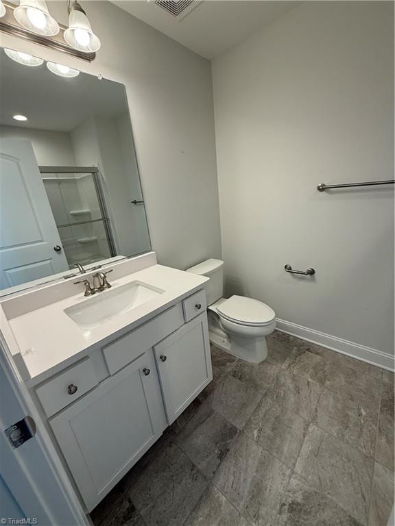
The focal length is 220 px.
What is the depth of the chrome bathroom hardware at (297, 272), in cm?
175.1
